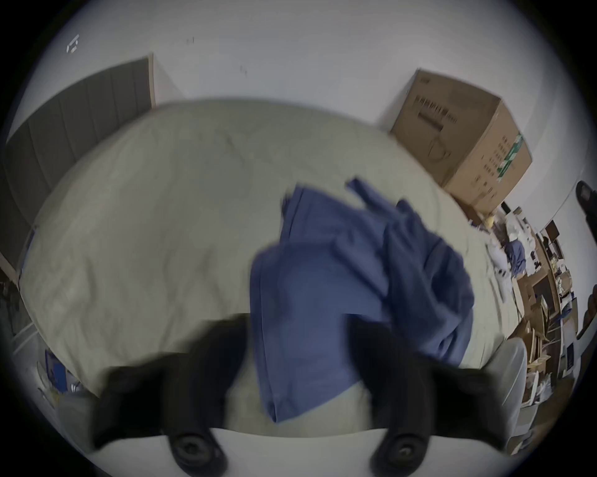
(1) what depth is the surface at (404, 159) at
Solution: Approx. 592 mm.
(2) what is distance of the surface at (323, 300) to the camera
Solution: Approx. 189 mm.
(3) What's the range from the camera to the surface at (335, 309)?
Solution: Approx. 185 mm.
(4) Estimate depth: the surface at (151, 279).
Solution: Approx. 162 mm.
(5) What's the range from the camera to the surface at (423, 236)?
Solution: Approx. 258 mm.
